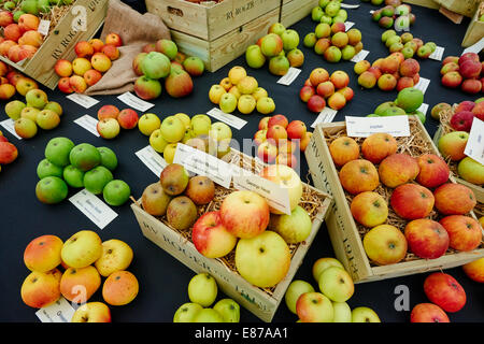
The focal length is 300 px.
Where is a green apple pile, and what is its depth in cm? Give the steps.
Pixel: (326, 296)
Edge pixels: (289, 285), (379, 317)
Span in pixels = sqrt((379 - 289)^2 + (317 - 285)^2) = 96 px
Physical span ≈ 16.4 cm
Depth = focal length * physical span / span in pixels = 300 * 16.4 / 96 = 51.2 cm
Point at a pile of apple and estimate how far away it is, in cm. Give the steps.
Pixel: (407, 200)
Edge pixels: (330, 143), (472, 249)
Span in pixels = sqrt((472 - 330)^2 + (249 - 143)^2) = 177 px
Physical span ≈ 33.5 cm
Depth = focal length * physical span / span in pixels = 300 * 33.5 / 177 = 56.8 cm
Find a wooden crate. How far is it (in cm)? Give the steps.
Pixel: (219, 267)
Edge pixels: (144, 234), (297, 267)
Span in pixels = sqrt((297 - 144)^2 + (267 - 234)^2) = 157 px
Physical span ≈ 28.4 cm
Depth = focal length * physical span / span in pixels = 300 * 28.4 / 157 = 54.3 cm
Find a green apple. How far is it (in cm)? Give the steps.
Pixel: (202, 289)
Edge pixels: (200, 273), (204, 306)
Span in pixels = sqrt((204 - 200)^2 + (306 - 273)^2) = 33 px
Physical span ≈ 6.1 cm
Depth = focal length * physical span / span in pixels = 300 * 6.1 / 33 = 55.5 cm
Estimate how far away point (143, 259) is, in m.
0.65
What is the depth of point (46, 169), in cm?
72.0
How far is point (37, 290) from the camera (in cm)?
53.7
